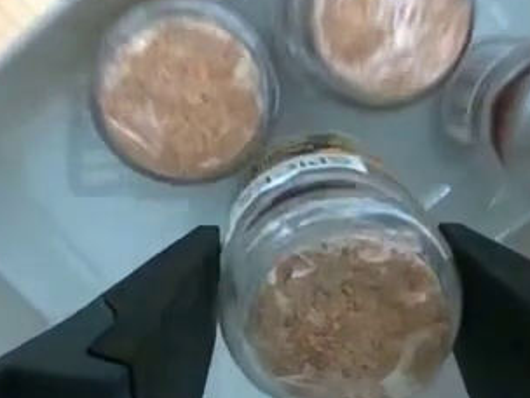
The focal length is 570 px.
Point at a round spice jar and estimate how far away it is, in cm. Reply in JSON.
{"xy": [185, 88], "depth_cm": 10.4}
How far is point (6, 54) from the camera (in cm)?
16.0
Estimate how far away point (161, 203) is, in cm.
17.1
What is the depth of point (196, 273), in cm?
8.3
